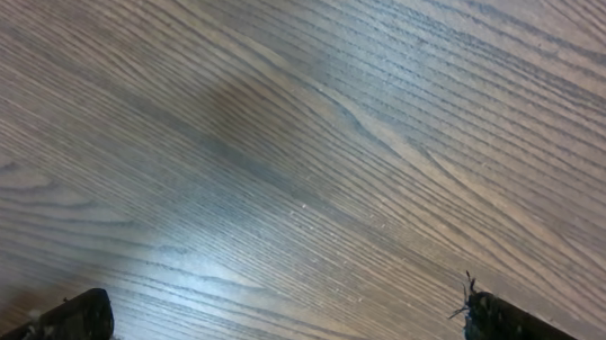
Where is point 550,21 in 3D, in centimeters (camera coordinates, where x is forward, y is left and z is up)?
(25.4, -16.8, 10.0)

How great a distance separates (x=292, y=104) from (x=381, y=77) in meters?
0.065

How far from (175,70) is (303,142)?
0.103m

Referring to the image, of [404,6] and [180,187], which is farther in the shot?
[180,187]

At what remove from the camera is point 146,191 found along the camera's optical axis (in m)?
0.274

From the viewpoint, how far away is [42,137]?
0.260 meters

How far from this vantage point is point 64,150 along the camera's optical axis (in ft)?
0.863

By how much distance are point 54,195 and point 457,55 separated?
0.313m

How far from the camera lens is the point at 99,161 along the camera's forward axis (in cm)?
26.6

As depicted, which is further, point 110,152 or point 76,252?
point 76,252

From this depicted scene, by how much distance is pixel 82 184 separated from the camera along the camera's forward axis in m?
0.270

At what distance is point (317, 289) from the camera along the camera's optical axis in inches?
11.97

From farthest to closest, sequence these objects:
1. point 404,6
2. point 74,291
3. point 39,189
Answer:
point 74,291
point 39,189
point 404,6

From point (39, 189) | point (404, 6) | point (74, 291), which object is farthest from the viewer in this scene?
point (74, 291)

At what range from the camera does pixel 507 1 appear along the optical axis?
24.9cm

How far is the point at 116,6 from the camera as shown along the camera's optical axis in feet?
0.784

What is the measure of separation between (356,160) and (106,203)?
194mm

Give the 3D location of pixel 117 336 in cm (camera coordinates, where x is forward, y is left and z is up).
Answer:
(31.0, 16.3, -14.6)

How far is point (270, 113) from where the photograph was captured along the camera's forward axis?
0.861 feet

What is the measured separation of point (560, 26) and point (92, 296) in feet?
1.017

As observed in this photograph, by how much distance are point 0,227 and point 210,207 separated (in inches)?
6.60

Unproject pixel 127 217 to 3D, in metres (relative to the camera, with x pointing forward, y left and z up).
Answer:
(0.279, 0.137, -0.037)

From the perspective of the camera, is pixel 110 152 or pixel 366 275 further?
pixel 366 275
